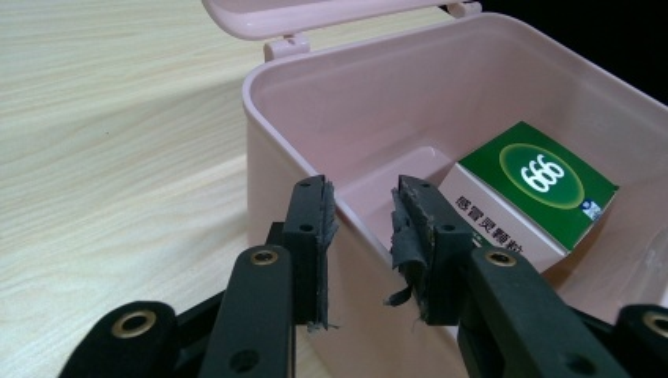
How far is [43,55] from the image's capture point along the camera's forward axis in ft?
0.999

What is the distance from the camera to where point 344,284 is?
108mm

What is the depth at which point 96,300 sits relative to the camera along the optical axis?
0.628 ft

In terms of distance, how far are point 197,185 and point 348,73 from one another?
142mm

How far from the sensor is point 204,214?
23.9 centimetres

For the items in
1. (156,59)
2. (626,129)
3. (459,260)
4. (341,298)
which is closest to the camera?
(459,260)

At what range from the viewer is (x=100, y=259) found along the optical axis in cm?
20.6

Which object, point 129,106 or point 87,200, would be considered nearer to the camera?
point 87,200

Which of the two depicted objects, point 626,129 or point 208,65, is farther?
point 208,65

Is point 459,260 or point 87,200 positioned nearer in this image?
point 459,260

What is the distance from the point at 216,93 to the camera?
1.051 ft

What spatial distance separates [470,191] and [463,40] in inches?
4.27

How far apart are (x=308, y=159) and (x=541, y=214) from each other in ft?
0.448

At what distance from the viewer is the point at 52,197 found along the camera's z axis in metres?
0.223

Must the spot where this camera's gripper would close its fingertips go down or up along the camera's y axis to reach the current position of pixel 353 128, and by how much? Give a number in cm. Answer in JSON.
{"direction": "up", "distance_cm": 4.1}

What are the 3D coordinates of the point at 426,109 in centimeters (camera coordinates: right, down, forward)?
(7.1, -6.2, 26.3)

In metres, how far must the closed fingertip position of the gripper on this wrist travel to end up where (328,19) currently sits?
0.106

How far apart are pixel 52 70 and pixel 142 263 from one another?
21.5 cm

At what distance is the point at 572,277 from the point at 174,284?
0.255m

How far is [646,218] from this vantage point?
201mm

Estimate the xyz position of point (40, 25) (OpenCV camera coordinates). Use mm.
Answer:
(-285, -158, 329)

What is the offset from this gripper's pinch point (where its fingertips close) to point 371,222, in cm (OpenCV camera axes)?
(1.7, 2.2, 13.7)

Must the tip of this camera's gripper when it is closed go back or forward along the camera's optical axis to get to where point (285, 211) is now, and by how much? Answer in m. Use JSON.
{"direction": "forward", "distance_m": 0.023}

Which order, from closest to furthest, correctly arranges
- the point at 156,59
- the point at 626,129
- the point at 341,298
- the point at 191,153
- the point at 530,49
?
the point at 341,298 → the point at 626,129 → the point at 530,49 → the point at 191,153 → the point at 156,59

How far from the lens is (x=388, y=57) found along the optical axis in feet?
0.646

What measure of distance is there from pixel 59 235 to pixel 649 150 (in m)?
0.364

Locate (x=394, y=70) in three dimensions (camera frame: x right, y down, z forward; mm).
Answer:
(37, -73, 208)
